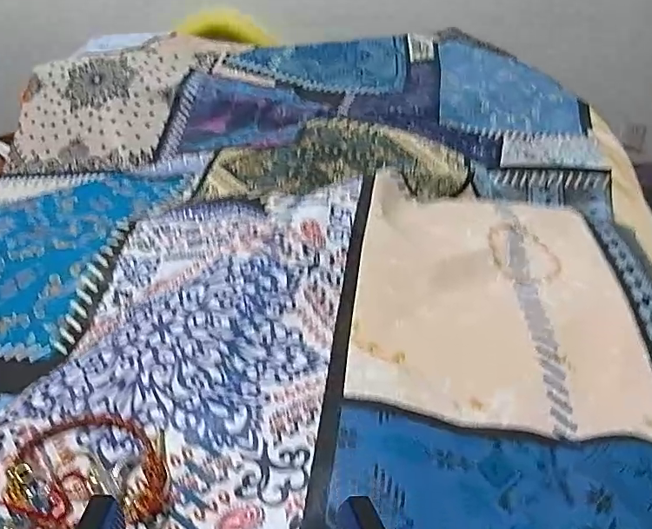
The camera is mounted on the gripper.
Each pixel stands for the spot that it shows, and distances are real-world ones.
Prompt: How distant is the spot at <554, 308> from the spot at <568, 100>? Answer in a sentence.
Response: A string stretched from the spot at <568, 100> to the spot at <554, 308> would measure 49.7 centimetres.

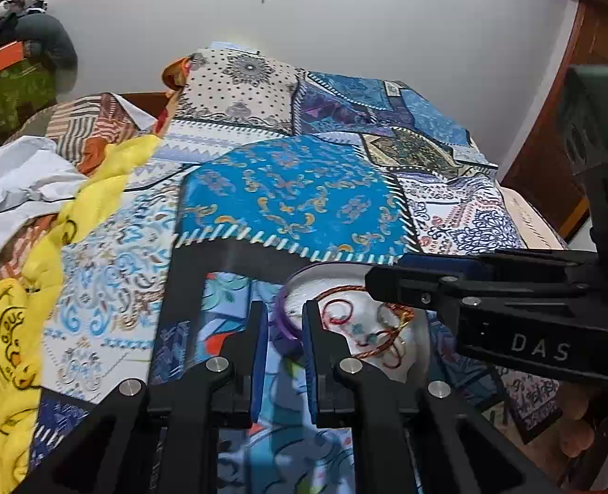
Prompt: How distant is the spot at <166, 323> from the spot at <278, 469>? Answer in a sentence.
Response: A string stretched from the spot at <278, 469> to the spot at <166, 323> would measure 11.0 centimetres.

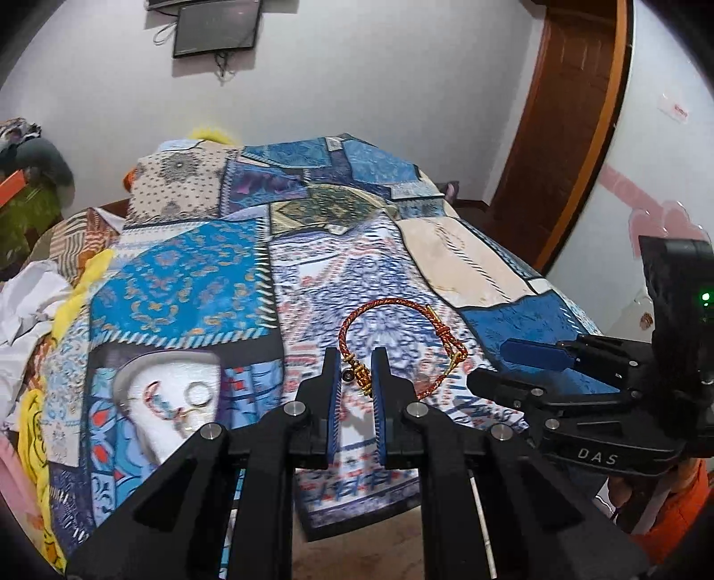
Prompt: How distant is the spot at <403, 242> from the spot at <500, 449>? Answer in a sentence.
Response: A string stretched from the spot at <500, 449> to the spot at <403, 242> would measure 28.0 centimetres.

